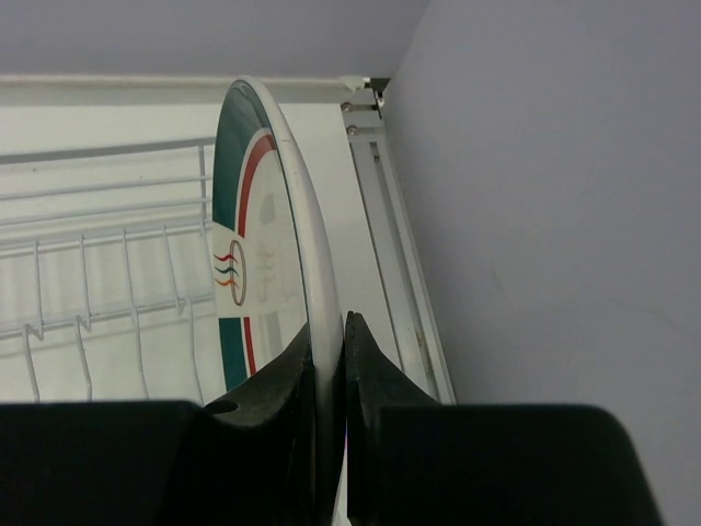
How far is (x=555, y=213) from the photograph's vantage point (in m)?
0.289

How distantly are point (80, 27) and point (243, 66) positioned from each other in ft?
0.460

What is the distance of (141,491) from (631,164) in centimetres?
27.4

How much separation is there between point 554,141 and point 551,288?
0.326 ft

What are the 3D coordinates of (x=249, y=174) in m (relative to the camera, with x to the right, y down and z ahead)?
(-0.053, -0.046, 0.220)

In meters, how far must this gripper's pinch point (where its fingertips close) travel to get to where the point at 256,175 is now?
0.101

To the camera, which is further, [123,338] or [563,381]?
[123,338]

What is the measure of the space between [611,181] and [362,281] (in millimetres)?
224

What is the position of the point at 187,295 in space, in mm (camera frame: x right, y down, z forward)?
(-137, 24, 359)

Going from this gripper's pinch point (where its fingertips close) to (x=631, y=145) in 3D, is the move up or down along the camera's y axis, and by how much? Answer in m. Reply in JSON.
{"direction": "up", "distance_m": 0.085}

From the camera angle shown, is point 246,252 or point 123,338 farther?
point 123,338

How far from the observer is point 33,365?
1.025 feet

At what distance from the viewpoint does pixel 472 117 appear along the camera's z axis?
356 millimetres

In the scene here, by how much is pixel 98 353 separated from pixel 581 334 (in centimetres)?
34.7

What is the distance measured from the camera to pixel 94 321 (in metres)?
0.332

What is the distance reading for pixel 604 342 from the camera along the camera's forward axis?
0.870ft

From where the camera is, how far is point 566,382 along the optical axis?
0.297 m

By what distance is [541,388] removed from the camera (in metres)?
0.320

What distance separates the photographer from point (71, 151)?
36.7 cm

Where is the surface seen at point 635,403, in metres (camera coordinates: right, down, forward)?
(0.165, 0.080, 0.250)

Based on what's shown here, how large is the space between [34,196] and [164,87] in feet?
0.509

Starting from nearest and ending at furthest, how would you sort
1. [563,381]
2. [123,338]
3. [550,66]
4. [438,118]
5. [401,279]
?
[550,66] < [563,381] < [123,338] < [438,118] < [401,279]

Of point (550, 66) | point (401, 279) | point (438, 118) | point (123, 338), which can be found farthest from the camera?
point (401, 279)

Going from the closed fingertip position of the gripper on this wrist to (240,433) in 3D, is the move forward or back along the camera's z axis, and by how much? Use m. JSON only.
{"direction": "back", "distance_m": 0.105}

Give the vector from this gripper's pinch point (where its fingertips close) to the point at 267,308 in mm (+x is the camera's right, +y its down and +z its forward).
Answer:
(-43, 5, 96)

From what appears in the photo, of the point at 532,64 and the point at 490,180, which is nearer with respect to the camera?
the point at 532,64

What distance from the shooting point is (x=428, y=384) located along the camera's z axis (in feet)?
1.339
